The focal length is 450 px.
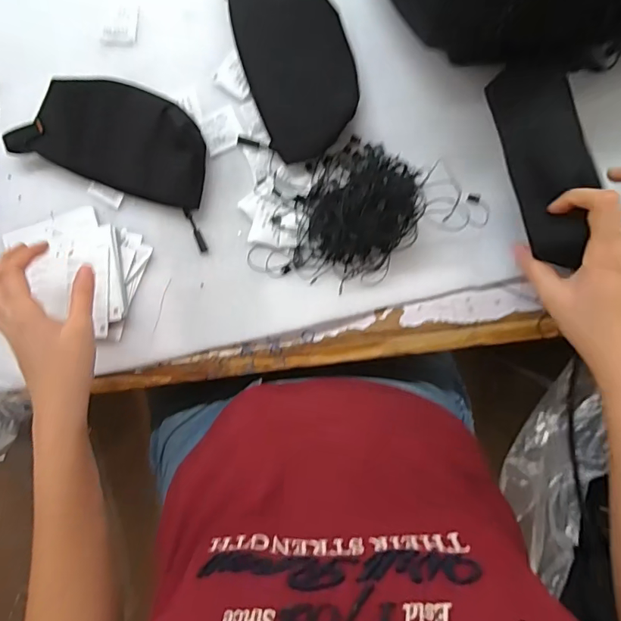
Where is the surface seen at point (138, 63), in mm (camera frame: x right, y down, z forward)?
(-184, -264, 438)

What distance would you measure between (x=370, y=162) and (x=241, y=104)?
142mm

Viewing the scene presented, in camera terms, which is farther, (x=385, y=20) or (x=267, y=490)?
(x=385, y=20)

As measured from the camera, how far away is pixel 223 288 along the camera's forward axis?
0.441 metres

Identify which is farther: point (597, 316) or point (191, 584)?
point (597, 316)

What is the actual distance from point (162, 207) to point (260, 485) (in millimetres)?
282

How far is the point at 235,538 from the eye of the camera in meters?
0.304

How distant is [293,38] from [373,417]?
13.92 inches

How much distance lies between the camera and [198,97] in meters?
0.438

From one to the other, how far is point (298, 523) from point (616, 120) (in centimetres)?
43.6

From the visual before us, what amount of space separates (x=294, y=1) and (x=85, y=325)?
1.165 ft

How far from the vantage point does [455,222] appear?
1.398ft

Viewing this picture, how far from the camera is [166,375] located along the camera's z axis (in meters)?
0.452

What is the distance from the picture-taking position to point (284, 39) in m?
0.406

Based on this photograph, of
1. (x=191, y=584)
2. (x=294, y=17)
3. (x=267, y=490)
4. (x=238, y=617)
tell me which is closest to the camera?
(x=238, y=617)

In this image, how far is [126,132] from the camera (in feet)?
1.384

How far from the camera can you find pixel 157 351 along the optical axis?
1.463 ft

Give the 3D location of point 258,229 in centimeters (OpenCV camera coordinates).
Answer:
(-5.3, -8.0, 43.0)

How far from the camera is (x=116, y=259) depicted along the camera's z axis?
0.433 metres

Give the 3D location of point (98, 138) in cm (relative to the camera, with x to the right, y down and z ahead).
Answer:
(-22.0, -17.8, 42.8)

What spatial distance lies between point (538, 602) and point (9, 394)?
463mm

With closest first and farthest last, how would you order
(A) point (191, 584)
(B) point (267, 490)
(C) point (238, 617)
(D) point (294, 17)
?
(C) point (238, 617) → (A) point (191, 584) → (B) point (267, 490) → (D) point (294, 17)
